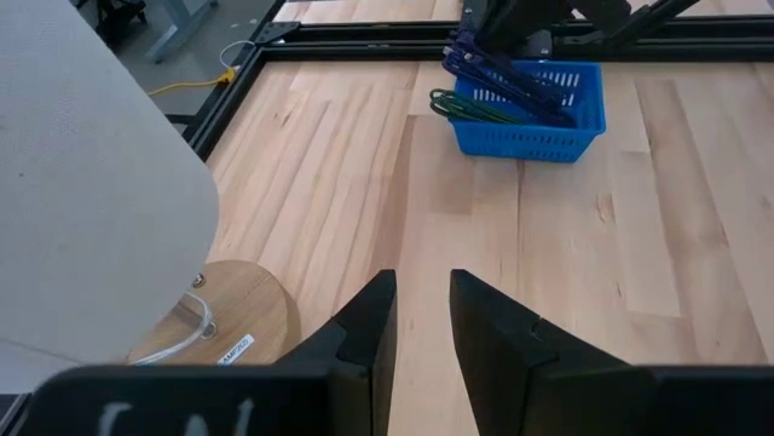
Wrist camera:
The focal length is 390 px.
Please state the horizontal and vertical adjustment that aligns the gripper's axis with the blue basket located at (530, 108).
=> right 5.9 inches; up 1.0 inches
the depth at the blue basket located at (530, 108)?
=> 17.6 inches
